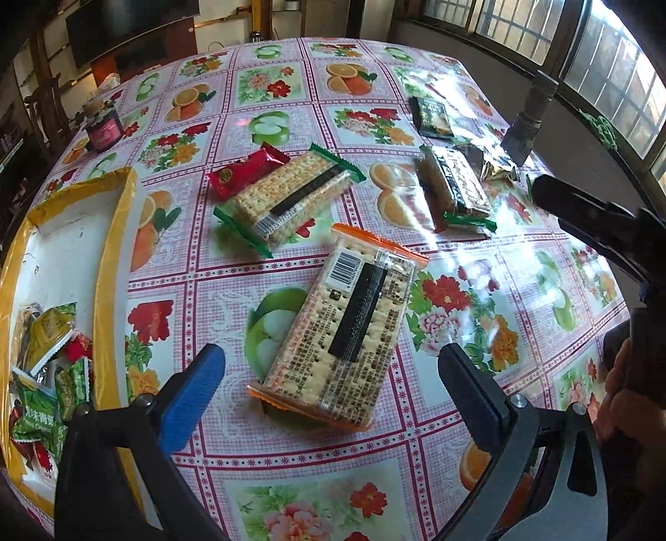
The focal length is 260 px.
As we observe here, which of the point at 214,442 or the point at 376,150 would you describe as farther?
the point at 376,150

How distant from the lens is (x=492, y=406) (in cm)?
6.4

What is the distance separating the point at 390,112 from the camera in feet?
0.94

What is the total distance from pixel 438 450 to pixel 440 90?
18.46 inches

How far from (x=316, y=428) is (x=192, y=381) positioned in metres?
0.08

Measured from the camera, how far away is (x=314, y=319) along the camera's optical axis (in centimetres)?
13.3

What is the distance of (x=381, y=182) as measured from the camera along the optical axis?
21.6cm

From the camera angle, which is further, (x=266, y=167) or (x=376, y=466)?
(x=266, y=167)

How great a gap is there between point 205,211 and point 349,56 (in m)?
0.38

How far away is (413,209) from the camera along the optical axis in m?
0.20

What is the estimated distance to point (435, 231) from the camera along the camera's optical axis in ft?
0.64

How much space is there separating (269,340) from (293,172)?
0.410 ft

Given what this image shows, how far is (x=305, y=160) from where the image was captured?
195 mm

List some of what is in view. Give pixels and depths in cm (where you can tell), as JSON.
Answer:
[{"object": "orange-ended cracker pack", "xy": [346, 329], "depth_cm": 13.1}, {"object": "jam jar", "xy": [104, 125]}, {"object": "yellow-rimmed white tray", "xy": [113, 233], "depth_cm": 13.0}, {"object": "red packet", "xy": [246, 167], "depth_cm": 19.0}, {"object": "green-ended cracker pack", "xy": [291, 200], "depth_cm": 17.1}]

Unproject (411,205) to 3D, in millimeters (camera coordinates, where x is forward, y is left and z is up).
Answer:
(207, -69, 60)

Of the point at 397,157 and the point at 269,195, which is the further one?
the point at 397,157

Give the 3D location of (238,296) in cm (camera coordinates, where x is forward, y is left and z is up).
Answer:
(15.5, 5.8, -1.4)

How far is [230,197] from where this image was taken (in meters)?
0.19
